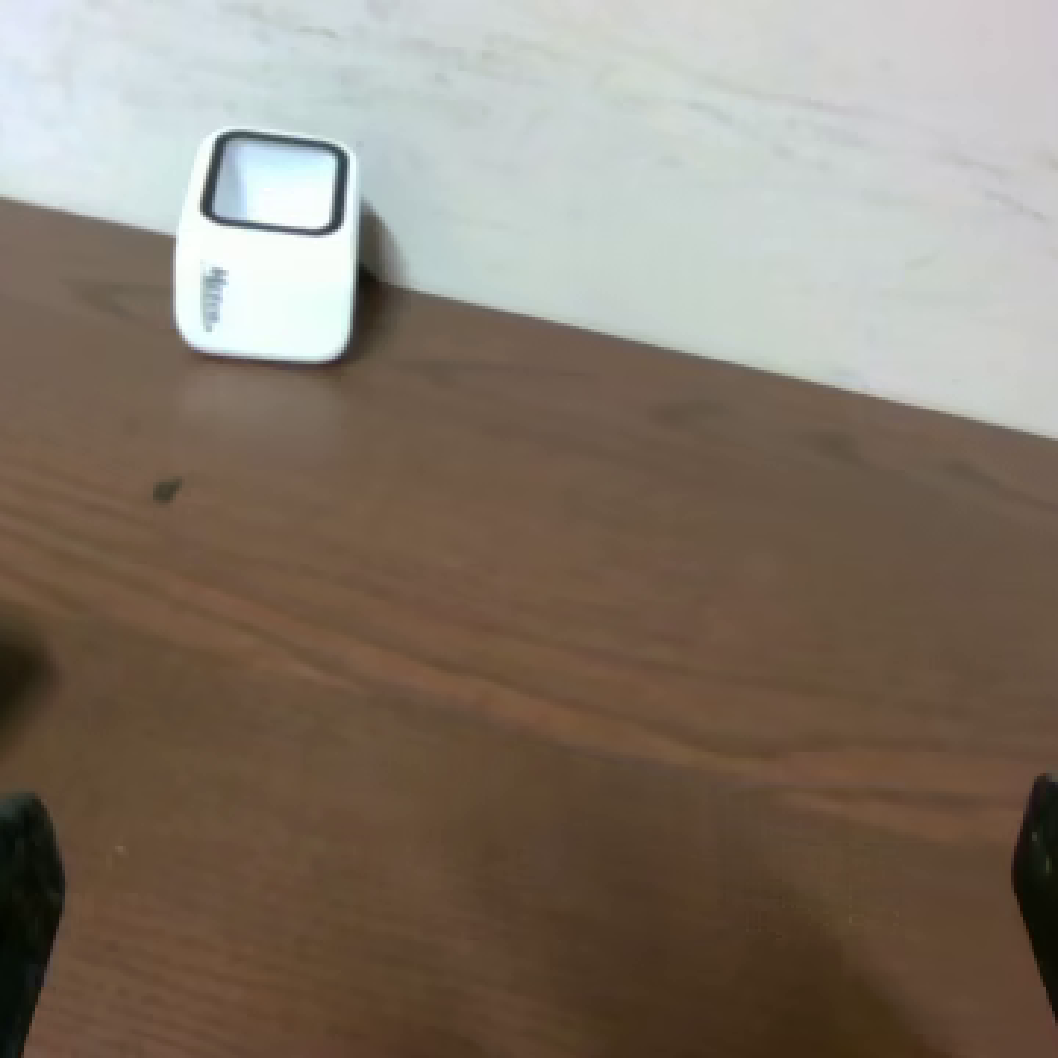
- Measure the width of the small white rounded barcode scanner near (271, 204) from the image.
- I'd put it at 8.6 centimetres.
